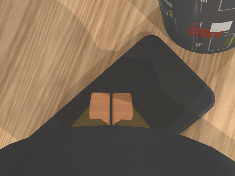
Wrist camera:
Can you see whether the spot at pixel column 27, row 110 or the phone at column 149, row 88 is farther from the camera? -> The spot at pixel column 27, row 110
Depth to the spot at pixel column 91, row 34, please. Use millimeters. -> Around 189 mm
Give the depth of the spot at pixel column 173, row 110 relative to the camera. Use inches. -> Around 5.9 in
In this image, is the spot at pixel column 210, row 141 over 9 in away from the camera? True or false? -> False
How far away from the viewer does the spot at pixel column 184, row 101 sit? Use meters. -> Around 0.148 m
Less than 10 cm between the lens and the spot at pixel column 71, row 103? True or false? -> False
